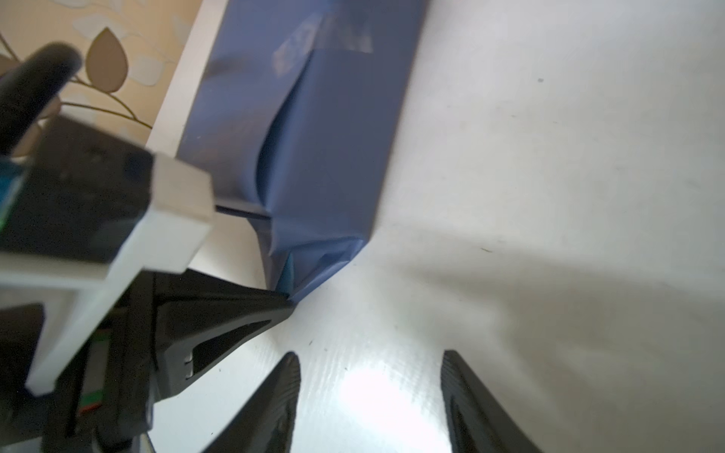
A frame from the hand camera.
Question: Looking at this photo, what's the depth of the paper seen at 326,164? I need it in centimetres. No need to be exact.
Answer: approx. 13 centimetres

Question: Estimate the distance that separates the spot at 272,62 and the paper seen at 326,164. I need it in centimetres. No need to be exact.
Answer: approx. 6 centimetres

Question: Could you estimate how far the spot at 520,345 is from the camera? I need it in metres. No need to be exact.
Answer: approx. 0.11 metres

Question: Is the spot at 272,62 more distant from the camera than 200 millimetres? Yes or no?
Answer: no

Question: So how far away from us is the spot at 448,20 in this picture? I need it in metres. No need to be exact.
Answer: approx. 0.17 metres

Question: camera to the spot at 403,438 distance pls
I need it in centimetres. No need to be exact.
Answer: approx. 12 centimetres

